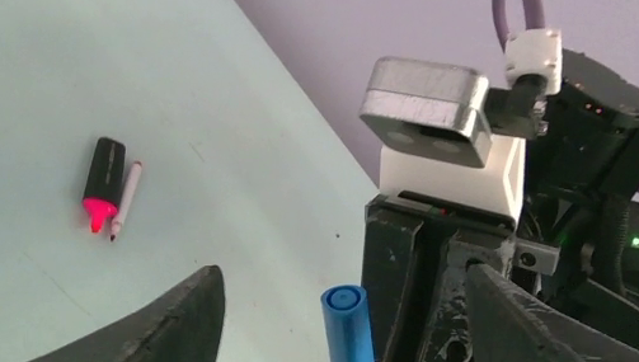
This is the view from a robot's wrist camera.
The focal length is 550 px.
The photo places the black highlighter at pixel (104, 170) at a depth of 46.2 centimeters.
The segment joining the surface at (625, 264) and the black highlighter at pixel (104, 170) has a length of 38.9 centimeters.
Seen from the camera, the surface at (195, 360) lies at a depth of 12.2 centimeters.
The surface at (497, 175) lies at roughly 19.8 centimeters from the camera.
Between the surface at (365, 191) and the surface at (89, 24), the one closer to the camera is the surface at (89, 24).
